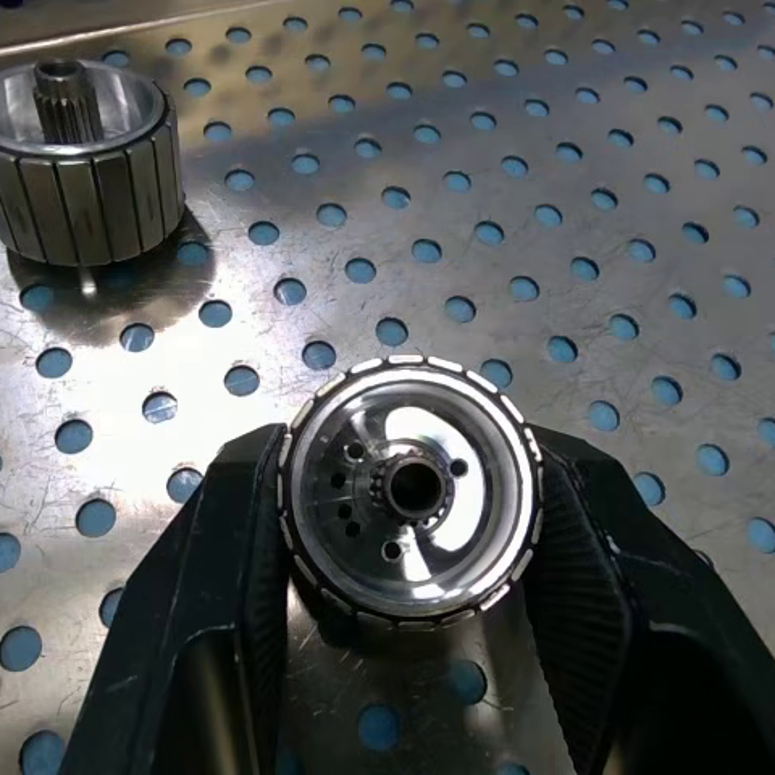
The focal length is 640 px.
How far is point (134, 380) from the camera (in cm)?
11.3
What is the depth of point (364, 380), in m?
0.09
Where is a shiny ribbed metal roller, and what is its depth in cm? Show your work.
Position in the image: (410, 488)
Edges: (410, 356), (410, 628)
Apparent size = 628 − 356 = 272 px
Physical size ≈ 3.7 cm
Distance from the camera = focal length × physical size / apparent size = 640 × 3.7 / 272 = 8.7 cm
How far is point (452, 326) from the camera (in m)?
0.12
